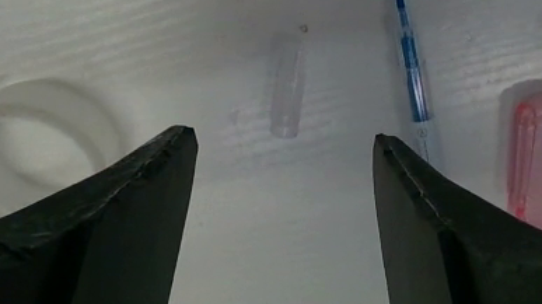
Question: Give the horizontal offset in the image from the fingertips to the thin blue pen.
Answer: right: 50 mm

